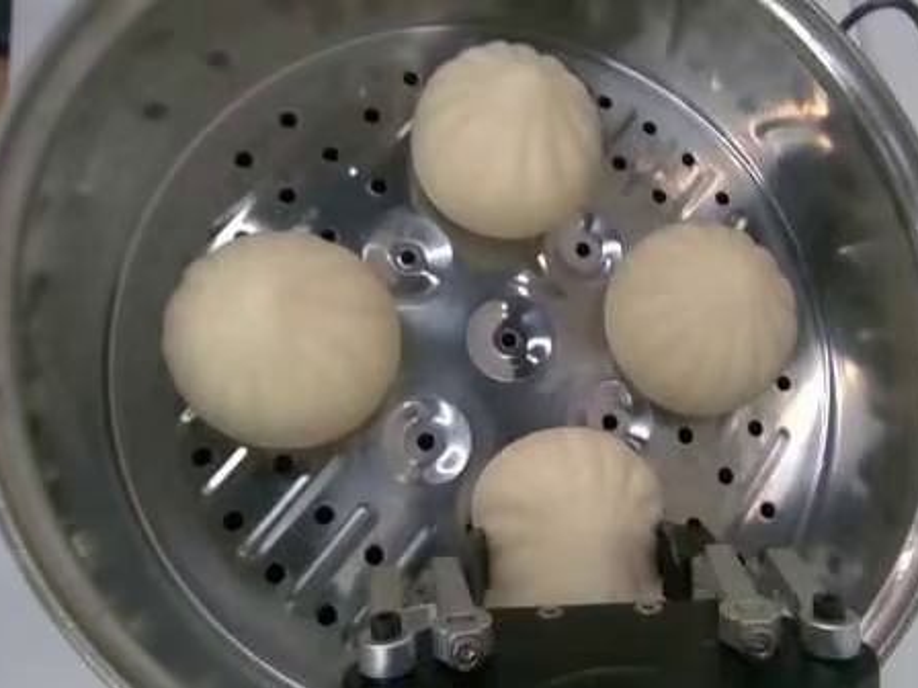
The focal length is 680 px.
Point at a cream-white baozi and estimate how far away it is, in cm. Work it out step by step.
Pixel: (701, 320)
Opposite edges: (625, 257), (773, 377)
Span in the image = sqrt((773 - 625)^2 + (377 - 257)^2) = 191 px
Physical span: about 7.0 cm
Distance from the camera = focal length * physical span / span in the image = 680 * 7.0 / 191 = 24.9 cm
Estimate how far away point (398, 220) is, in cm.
26.4
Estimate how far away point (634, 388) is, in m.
0.260
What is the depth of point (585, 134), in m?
0.246
